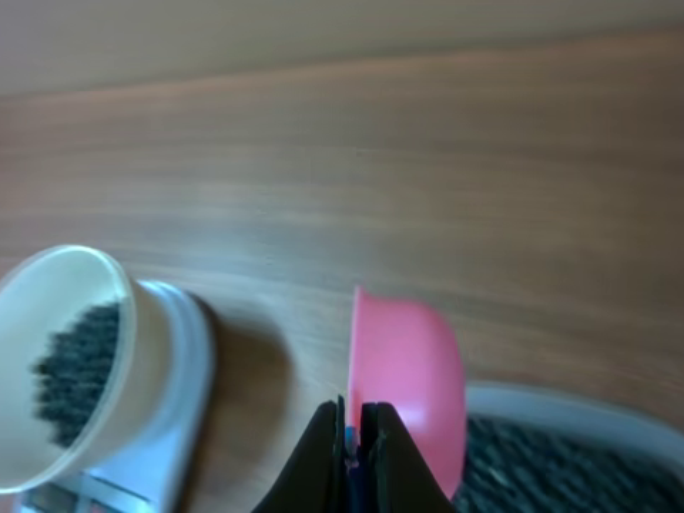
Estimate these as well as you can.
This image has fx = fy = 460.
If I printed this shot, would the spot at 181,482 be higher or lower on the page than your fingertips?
The spot at 181,482 is lower in the shot.
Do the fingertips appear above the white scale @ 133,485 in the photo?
Yes.
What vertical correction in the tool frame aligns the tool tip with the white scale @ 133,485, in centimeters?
Move 22.9 cm down.
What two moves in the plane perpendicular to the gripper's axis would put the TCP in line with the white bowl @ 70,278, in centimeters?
The gripper should go 23.5 cm left and 10.0 cm down.
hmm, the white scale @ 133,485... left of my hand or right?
For the white scale @ 133,485, it's left.
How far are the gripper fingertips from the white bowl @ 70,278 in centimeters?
My estimate: 36.3 cm.
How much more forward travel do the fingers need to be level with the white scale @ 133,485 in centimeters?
Close to 16.8 cm.
